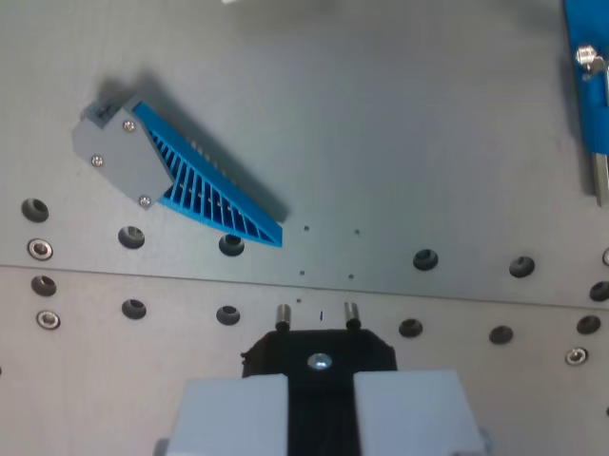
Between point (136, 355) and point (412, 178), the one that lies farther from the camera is point (136, 355).
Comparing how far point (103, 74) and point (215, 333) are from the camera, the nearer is point (103, 74).
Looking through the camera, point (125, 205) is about 39.6 centimetres away.
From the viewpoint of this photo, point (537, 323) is 44.7 centimetres away.
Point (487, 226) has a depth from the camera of 40.8 centimetres.
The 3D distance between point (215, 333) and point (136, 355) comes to 6.6 centimetres.
